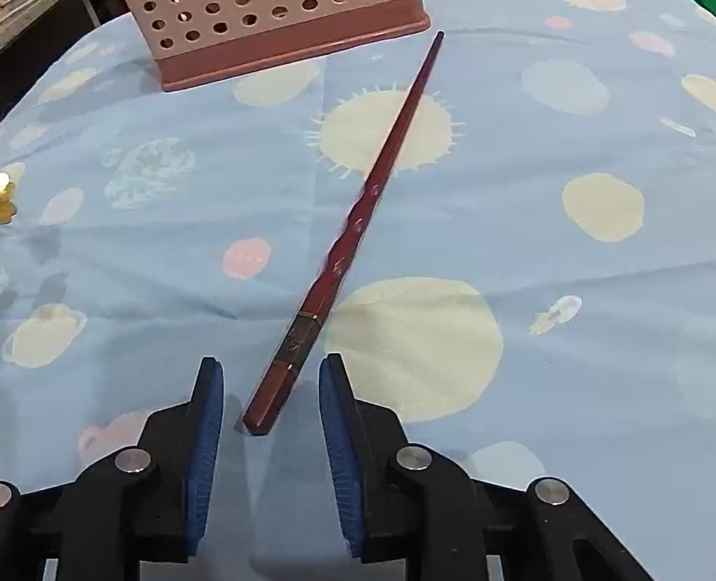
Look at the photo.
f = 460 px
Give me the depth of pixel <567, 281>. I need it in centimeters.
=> ~14.4 cm.
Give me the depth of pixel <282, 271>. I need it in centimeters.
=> ~16.4 cm.
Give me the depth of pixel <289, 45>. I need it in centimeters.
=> ~25.5 cm.
